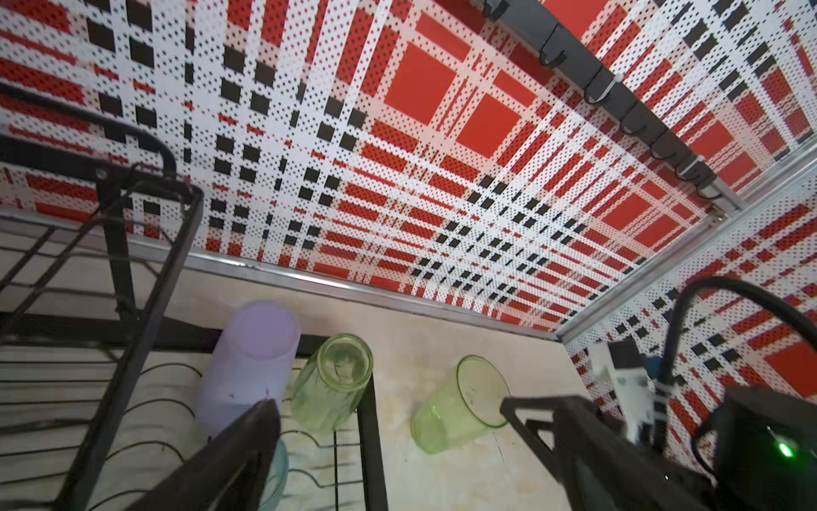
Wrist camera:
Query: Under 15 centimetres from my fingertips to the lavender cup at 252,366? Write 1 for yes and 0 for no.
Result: 0
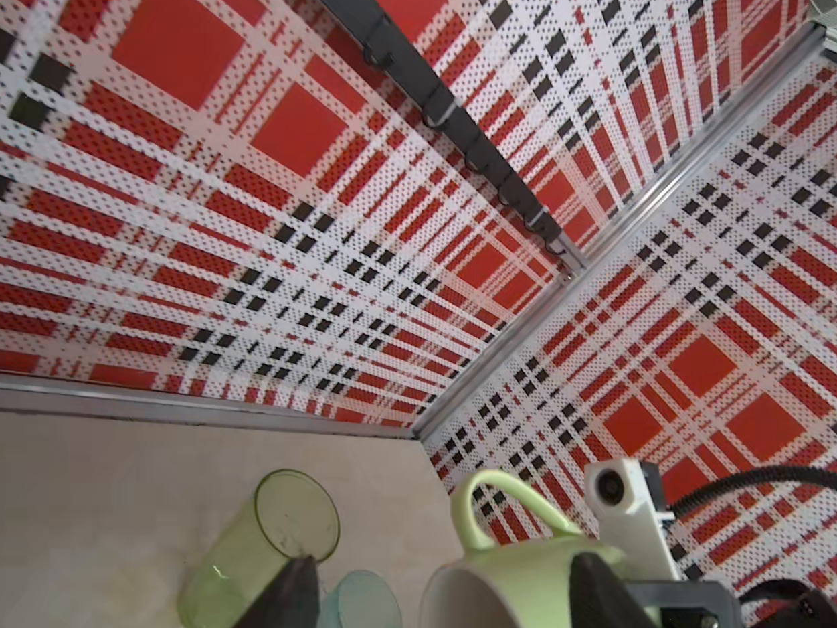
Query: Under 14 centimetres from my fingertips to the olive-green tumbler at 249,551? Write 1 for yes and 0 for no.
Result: 0
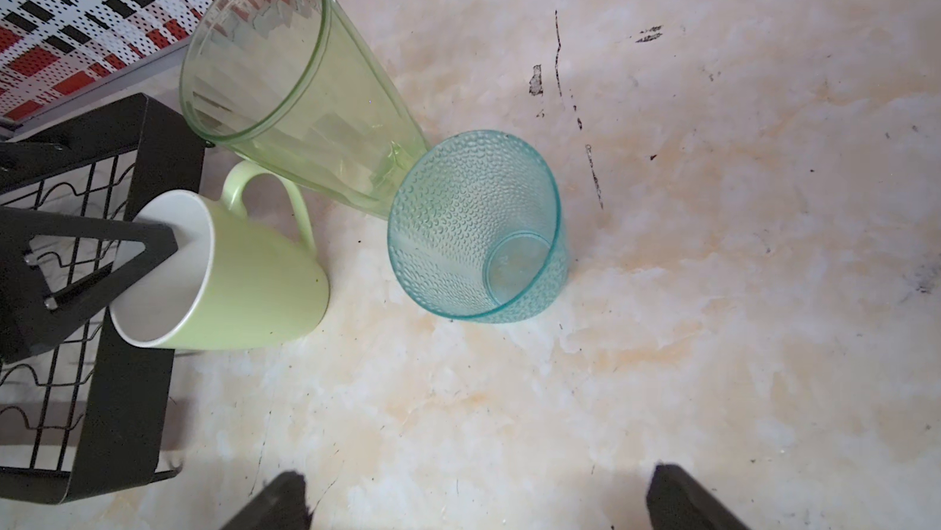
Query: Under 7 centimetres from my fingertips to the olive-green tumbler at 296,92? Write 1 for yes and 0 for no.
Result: 0
